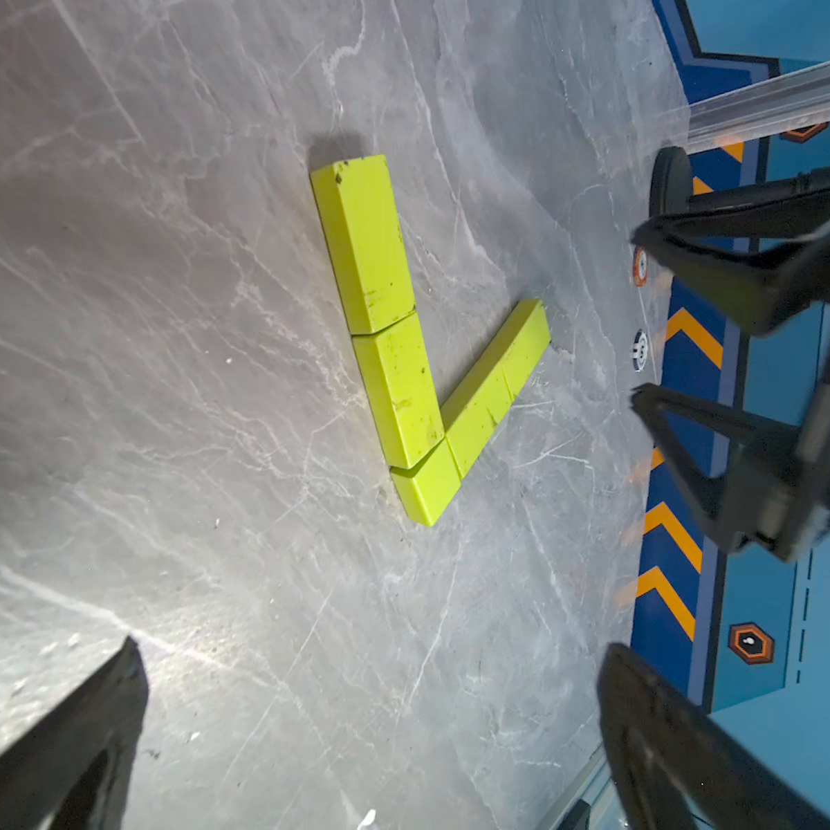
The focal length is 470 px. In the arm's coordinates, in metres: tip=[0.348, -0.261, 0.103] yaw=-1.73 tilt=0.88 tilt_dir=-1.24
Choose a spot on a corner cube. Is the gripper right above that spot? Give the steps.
Corner cube: pixel (427, 481)
Spot straight below the gripper: (185, 554)
Error right in the image: about 0.110 m
Error up in the image: about 0.005 m
Image right, in the arm's axes = (cos(yaw), sin(yaw)) = (cos(-1.73), sin(-1.73)) = (-0.159, -0.987)
Image up, in the arm's axes = (-sin(yaw), cos(yaw)) = (0.987, -0.159)
Move = error right * image right + error up * image up = 0.110 * (-0.159, -0.987) + 0.005 * (0.987, -0.159) = (-0.013, -0.109) m
Goal = tip + move = (0.348, -0.261) + (-0.013, -0.109) = (0.335, -0.370) m
Length of the move = sqrt((-0.013)^2 + (-0.109)^2) = 0.110 m
Lined up (within 0.02 m)? 0.110 >= 0.02, so no
